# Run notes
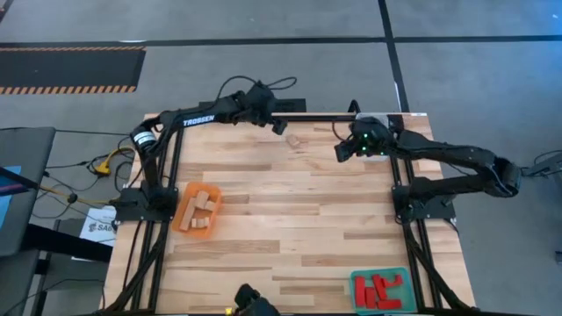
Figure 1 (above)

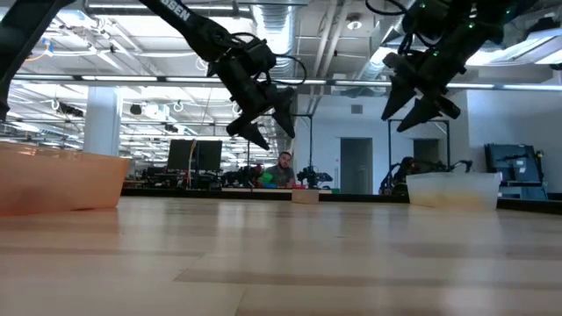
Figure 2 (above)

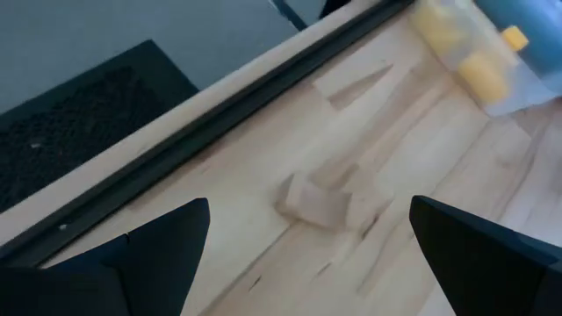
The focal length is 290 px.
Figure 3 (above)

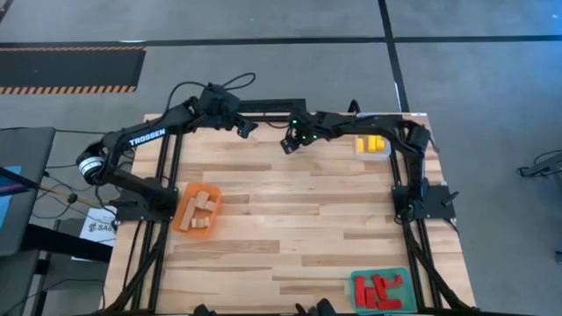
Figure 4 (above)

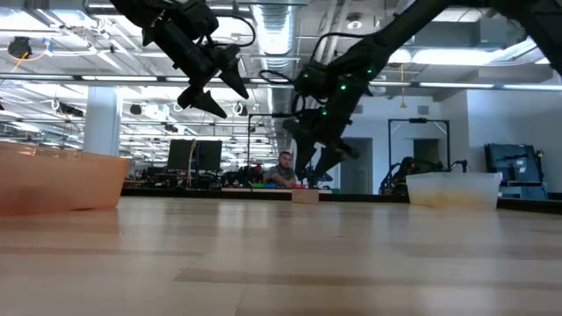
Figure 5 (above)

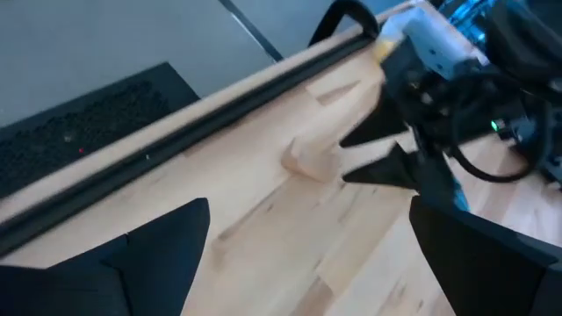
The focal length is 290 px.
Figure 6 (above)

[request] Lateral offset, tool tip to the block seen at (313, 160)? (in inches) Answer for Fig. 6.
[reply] 1.0 in to the right.
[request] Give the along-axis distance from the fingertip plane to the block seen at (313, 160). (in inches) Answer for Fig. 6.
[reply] 9.8 in.
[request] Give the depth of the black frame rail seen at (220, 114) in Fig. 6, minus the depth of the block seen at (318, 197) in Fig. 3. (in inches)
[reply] 3.1 in.
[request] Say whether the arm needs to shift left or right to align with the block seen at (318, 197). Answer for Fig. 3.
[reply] Right.
